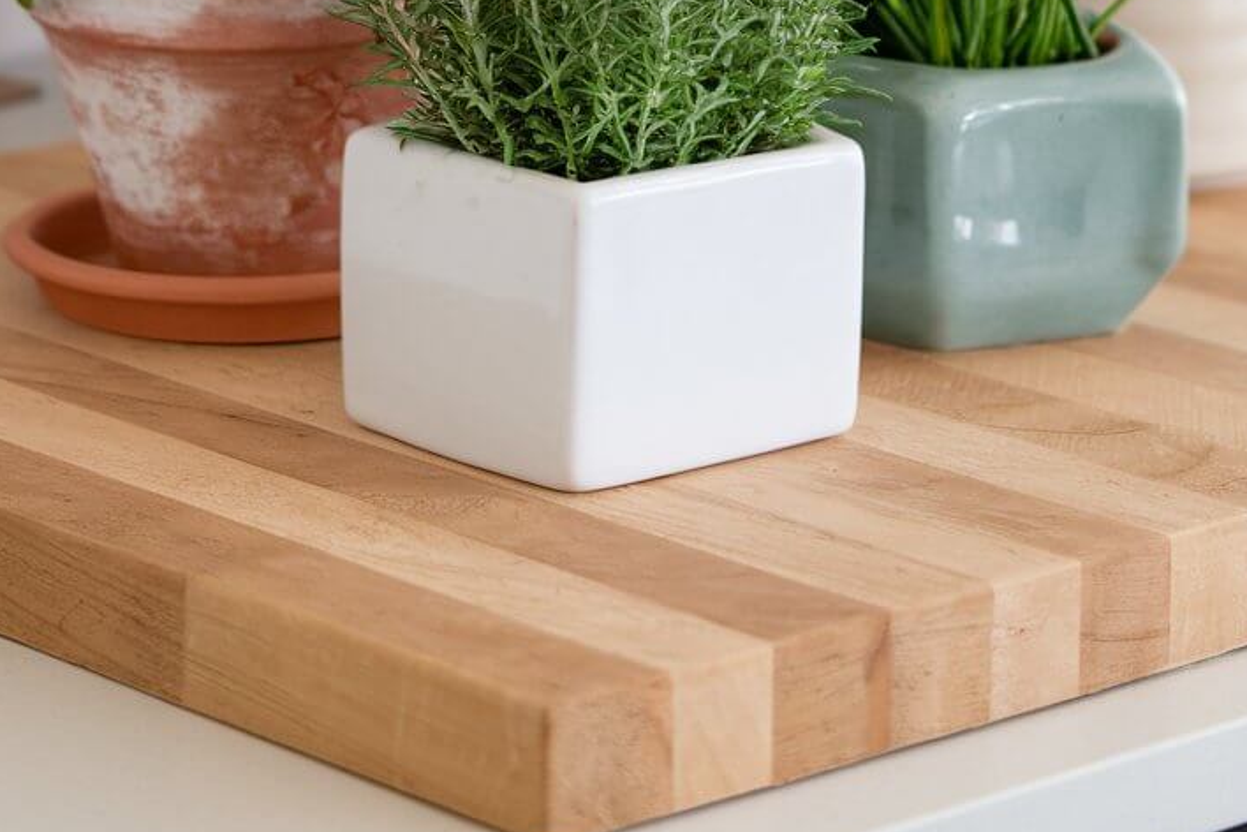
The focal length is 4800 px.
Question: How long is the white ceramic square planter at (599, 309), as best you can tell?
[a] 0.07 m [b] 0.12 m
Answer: [b]

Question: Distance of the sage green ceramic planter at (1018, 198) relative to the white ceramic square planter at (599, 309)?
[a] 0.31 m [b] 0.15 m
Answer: [b]

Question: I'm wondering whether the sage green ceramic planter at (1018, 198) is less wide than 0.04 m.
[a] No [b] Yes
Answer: [a]

